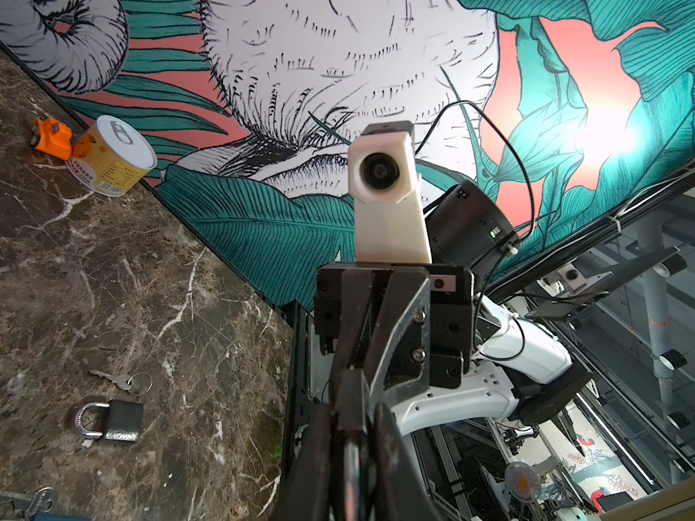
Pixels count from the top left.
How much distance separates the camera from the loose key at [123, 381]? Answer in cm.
29.3 centimeters
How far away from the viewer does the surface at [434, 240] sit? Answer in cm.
24.2 centimeters
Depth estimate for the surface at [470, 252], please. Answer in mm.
234 millimeters
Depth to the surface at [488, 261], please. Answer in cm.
24.2 centimeters
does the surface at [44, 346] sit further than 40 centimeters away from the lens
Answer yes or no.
No
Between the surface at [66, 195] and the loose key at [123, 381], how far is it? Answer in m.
0.216 meters
